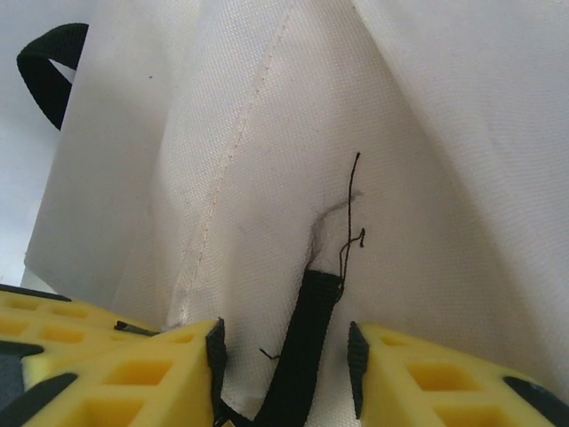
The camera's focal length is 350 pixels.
(1) Could you work out the distance between the black strap seen at (x=311, y=330) and the point at (x=113, y=328) (centimetres)? Digits only.
Solution: 5.8
(2) Determine the distance from the point at (x=41, y=18) to the point at (x=137, y=382). Give it in centimetres. Digits only.
Solution: 22.0
(3) Let me know the depth of the black strap seen at (x=311, y=330). Give it in centimetres. Digits only.
Solution: 9.8
(4) Roughly how far is the point at (x=266, y=234) from the point at (x=272, y=317) in the actual scene (centimetres)? Digits only.
Solution: 2.3
(5) I'd like the distance from the camera to the point at (x=266, y=234). Give it in centimetres. Digits only.
Solution: 10.0
(6) Out of the point at (x=113, y=328) and the point at (x=41, y=18), which one is the farther away?
Solution: point at (x=41, y=18)
